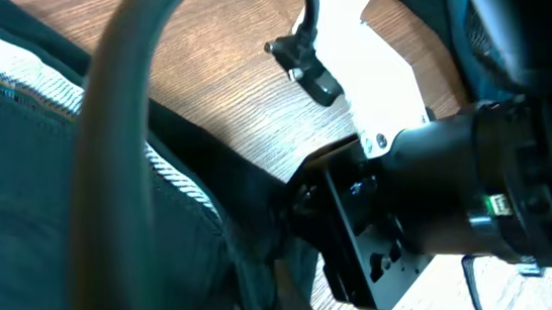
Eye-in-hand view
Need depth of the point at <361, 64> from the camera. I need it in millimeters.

143 millimetres.

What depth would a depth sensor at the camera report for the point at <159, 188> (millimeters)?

207 millimetres.

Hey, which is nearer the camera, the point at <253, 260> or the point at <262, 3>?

The point at <253, 260>.

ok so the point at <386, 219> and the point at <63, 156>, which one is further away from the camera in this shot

The point at <63, 156>.

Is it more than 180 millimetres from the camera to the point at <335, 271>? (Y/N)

N.

